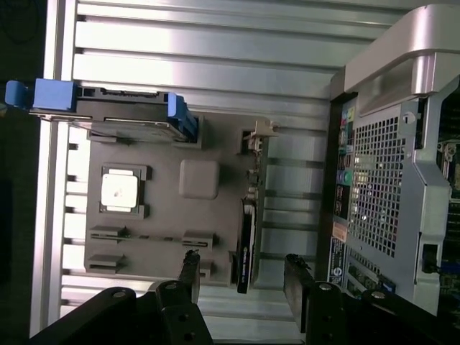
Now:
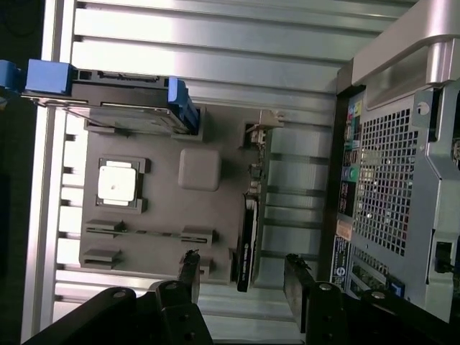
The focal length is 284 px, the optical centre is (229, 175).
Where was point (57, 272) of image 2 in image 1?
[63, 277]
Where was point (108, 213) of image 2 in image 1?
[112, 220]
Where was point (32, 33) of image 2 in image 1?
[32, 39]
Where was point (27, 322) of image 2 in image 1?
[35, 326]
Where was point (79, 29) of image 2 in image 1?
[80, 41]
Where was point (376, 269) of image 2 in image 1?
[370, 270]
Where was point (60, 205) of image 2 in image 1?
[65, 212]
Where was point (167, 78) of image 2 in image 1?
[166, 94]
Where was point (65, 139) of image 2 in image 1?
[68, 148]
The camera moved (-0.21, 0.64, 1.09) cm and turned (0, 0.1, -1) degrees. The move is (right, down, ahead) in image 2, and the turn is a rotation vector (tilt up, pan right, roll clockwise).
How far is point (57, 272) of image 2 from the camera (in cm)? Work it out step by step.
Same point in image 1: (63, 277)
Lens distortion: small
With the camera's turn undone = (63, 277) rotated by (0, -0.1, 1) degrees = (61, 274)
Disparity in x = 61 − 57 = 4 px, too small to triangulate
Depth ≈ 34.9 cm
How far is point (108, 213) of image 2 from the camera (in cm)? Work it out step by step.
Same point in image 1: (112, 220)
Lens distortion: small
With the camera's turn undone = (112, 220) rotated by (0, -0.1, 1) degrees = (111, 218)
Disparity in y = 218 − 213 = 5 px, too small to triangulate
Depth ≈ 33.5 cm
